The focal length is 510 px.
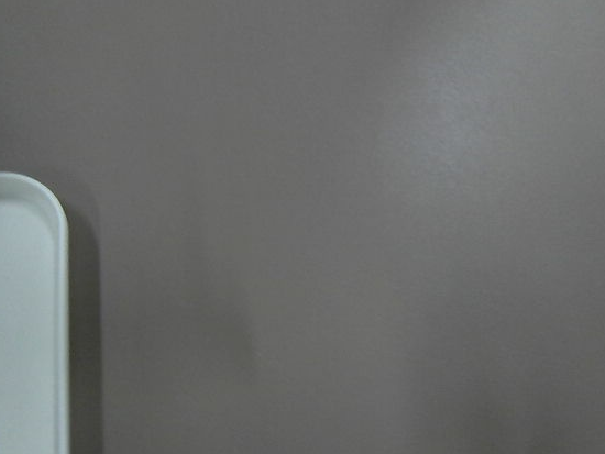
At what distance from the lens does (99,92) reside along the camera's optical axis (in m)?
0.31

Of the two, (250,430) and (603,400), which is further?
(603,400)

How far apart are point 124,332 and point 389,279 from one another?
0.483 ft

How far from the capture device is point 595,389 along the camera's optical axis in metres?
0.28

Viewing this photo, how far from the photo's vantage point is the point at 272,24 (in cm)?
33.3

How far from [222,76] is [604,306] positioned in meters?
0.27

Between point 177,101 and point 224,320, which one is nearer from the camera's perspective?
point 224,320

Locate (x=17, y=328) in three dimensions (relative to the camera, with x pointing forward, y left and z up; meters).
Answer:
(0.264, 0.148, -0.052)

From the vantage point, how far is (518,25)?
1.148ft

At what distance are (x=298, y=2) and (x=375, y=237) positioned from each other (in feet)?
0.55

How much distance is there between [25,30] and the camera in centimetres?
31.7

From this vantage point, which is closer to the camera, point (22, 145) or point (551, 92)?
point (22, 145)

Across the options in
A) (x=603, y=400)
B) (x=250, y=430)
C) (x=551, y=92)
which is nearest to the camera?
(x=250, y=430)

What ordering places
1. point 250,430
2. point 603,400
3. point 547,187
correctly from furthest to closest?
point 547,187 > point 603,400 > point 250,430

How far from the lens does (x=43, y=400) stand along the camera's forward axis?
255 mm

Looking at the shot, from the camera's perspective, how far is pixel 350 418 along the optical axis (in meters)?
0.27

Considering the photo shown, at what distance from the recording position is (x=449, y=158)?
316 millimetres

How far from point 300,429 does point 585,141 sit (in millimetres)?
252

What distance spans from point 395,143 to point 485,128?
0.198ft

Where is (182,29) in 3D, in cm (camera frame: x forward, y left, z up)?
(32.6, 7.6, 12.5)

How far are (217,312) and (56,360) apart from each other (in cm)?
8.3

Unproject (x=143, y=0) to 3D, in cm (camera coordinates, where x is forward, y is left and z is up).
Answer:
(33.0, 10.1, 14.5)

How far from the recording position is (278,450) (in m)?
0.26
